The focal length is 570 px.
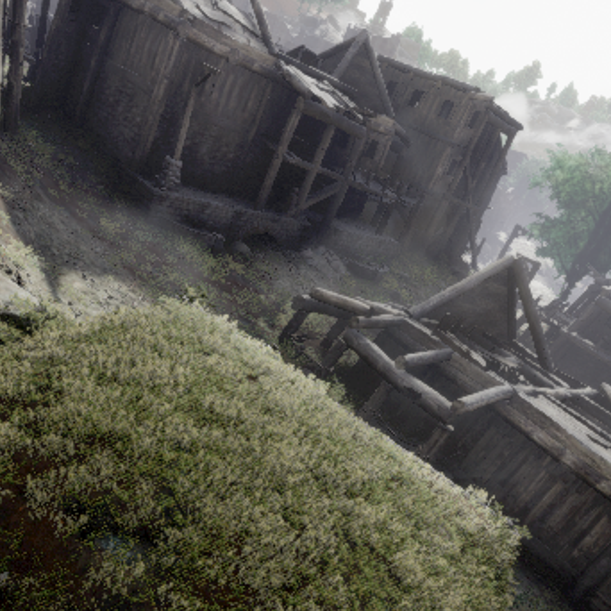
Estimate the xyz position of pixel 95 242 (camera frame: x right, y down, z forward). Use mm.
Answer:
(-7138, -2000, 19680)

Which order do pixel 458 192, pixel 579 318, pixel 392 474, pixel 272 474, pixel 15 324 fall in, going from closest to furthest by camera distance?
pixel 272 474
pixel 392 474
pixel 15 324
pixel 579 318
pixel 458 192

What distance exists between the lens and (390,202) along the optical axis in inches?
1271

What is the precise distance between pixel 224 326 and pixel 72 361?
4234mm

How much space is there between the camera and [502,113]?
3851 cm

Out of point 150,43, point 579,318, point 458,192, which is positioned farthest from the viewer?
point 458,192

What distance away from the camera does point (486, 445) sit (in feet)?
55.9

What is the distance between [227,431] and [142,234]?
1524cm

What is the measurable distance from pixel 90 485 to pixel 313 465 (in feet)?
10.9

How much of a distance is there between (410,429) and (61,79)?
22.6 meters

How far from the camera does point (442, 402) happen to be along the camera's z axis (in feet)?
52.2

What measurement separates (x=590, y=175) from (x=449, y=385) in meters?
30.3

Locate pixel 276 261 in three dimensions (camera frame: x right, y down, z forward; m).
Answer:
(-1.41, -1.77, 26.87)

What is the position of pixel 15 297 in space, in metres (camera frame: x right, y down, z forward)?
(-5.35, -0.10, 10.42)

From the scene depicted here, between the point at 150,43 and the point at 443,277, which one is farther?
the point at 443,277

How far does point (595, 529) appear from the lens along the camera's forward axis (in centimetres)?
1477

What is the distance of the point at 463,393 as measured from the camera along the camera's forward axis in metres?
17.9

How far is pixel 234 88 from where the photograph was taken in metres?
26.2

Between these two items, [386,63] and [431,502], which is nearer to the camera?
[431,502]

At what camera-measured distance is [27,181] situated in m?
18.3

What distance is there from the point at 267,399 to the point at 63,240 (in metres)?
12.3

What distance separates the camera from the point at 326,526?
7279mm

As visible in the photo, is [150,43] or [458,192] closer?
[150,43]
